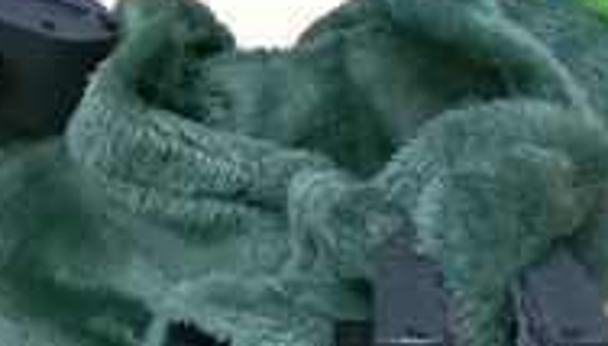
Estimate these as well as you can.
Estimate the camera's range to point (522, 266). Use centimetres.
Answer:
Roughly 9cm from the viewpoint.
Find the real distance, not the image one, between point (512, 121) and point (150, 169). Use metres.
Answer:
The distance is about 0.06m.
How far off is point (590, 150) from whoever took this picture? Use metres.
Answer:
It's about 0.09m away.
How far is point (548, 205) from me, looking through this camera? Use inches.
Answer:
I'd say 3in.
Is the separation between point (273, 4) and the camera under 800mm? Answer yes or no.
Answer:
Yes.
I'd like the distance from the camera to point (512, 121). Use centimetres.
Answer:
Around 9cm.
